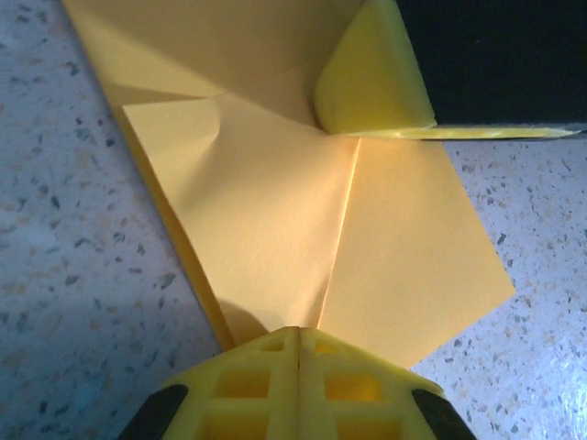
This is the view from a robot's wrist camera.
Depth to the spot at pixel (415, 207), please. Measure in meters. Number only.
0.116
How much distance separates the camera from the spot at pixel (492, 284)? Measure in meters. Number only.
0.124
For the log: distance between the spot at pixel (534, 92) and the spot at pixel (476, 338)? Measure in meters. Number only.
0.081
Which one is farther, camera-wise: the spot at pixel (476, 338) or the spot at pixel (21, 150)?
spot at pixel (476, 338)
